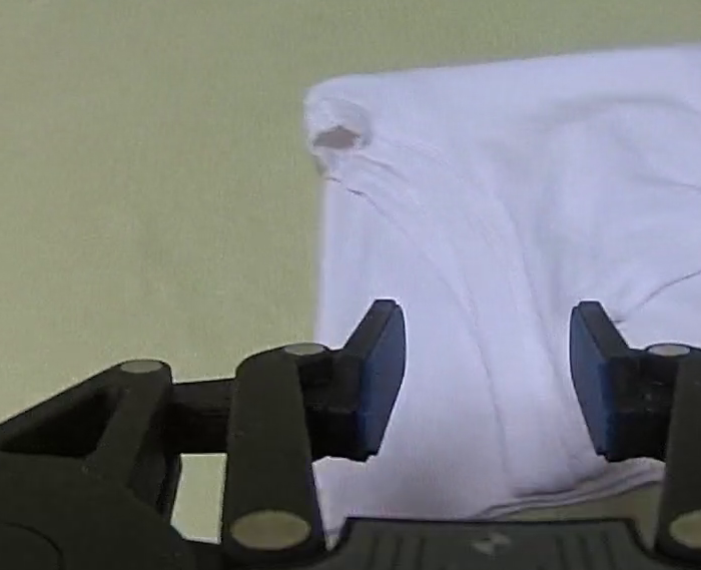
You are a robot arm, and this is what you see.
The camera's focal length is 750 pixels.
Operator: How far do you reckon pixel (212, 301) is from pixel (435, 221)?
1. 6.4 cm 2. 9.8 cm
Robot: 2.
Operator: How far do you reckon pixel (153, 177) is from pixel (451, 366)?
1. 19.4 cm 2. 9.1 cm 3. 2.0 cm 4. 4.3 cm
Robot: 1.
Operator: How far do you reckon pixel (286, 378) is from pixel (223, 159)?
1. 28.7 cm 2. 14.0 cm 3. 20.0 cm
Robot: 1.
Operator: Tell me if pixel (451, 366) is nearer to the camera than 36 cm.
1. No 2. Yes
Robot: 2.
